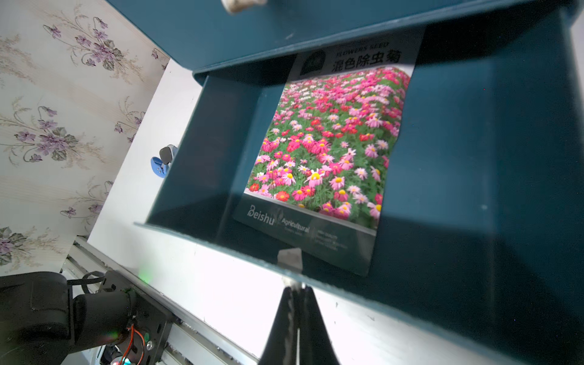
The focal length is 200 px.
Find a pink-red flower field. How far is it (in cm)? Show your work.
Position in the image: (327, 145)
Edges: (310, 210), (351, 73)
Span in the image = sqrt((351 - 310)**2 + (210 - 73)**2) = 143 px
Actual span ~ 9.6 cm
Depth = focal length * actual span / span in the image = 200 * 9.6 / 143 = 13.4 cm
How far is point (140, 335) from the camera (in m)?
0.278
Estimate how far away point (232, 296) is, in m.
0.247
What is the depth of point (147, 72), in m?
0.574
